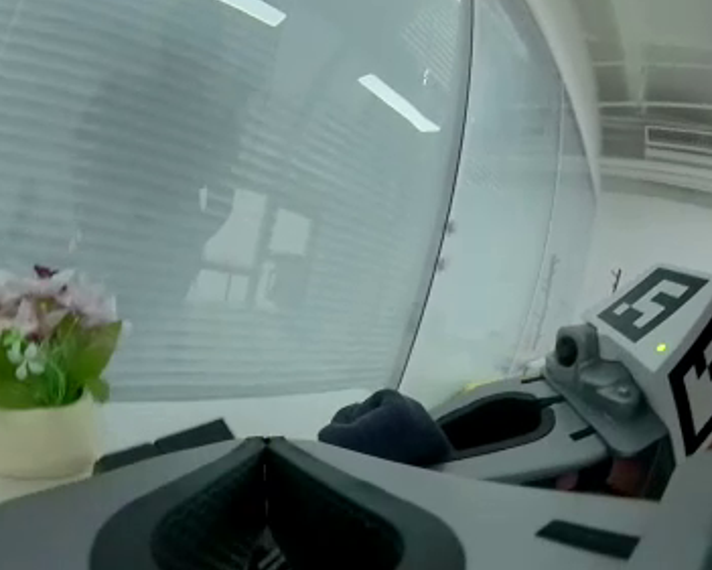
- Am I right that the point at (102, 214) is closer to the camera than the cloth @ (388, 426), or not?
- no
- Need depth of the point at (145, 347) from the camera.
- approx. 363 millimetres
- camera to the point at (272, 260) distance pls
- approx. 484 millimetres
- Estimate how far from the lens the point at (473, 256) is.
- approx. 956 millimetres
